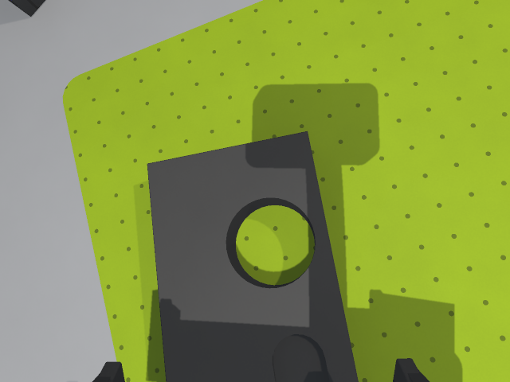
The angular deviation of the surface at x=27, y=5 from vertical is 0 degrees.
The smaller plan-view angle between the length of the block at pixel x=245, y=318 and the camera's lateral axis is 81 degrees.
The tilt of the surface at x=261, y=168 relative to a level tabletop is 0 degrees.
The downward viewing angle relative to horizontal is 75 degrees.
